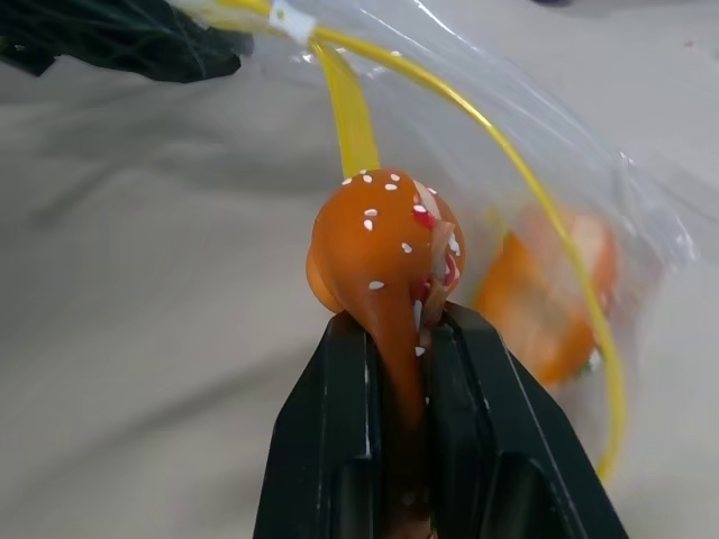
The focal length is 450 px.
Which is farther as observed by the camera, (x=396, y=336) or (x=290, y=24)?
(x=290, y=24)

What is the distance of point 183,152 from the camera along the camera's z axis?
0.220 metres

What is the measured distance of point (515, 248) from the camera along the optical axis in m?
0.184

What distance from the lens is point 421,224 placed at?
0.076 metres

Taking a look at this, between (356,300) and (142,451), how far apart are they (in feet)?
0.338

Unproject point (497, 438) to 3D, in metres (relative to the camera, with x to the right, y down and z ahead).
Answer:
(0.019, 0.022, 0.057)

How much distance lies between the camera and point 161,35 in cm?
11.8

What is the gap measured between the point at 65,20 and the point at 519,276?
17.2 cm

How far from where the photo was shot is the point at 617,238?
0.197 m

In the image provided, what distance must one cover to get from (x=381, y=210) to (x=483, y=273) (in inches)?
4.87

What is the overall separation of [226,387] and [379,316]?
0.094 metres

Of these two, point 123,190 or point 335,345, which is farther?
point 123,190

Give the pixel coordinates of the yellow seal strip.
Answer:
[348,130]

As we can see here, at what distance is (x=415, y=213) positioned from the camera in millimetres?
76

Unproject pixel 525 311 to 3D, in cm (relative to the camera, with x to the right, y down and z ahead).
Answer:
(6.4, 1.5, 16.6)

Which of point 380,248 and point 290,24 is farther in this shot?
point 290,24

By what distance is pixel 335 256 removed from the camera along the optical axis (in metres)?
0.075

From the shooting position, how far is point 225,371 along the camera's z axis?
150 mm
